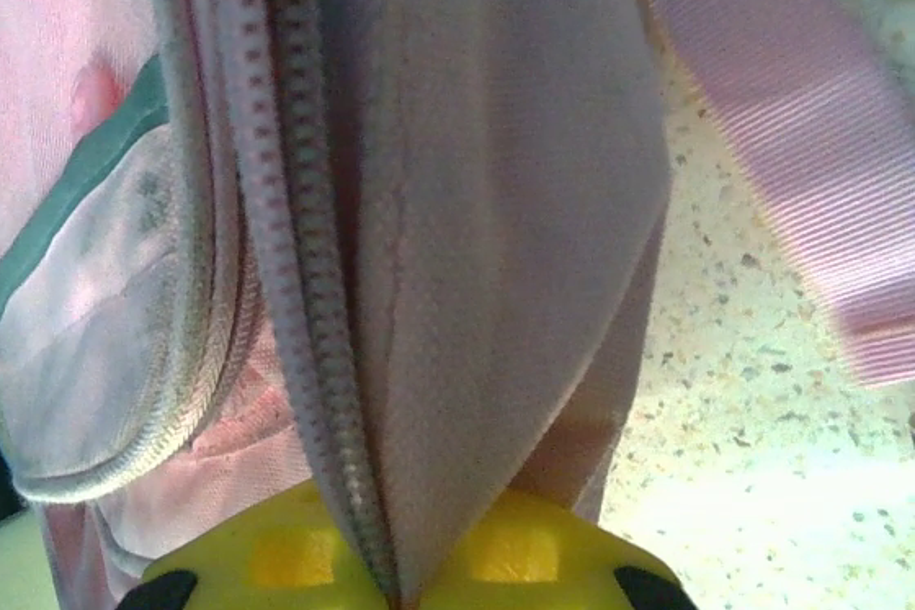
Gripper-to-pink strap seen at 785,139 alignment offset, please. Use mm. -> 73 to the right; 39 up
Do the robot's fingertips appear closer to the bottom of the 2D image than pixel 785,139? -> yes
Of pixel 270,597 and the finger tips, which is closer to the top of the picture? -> the finger tips
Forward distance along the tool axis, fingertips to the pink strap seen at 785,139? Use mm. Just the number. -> 51
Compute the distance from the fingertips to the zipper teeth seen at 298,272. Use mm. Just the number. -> 46
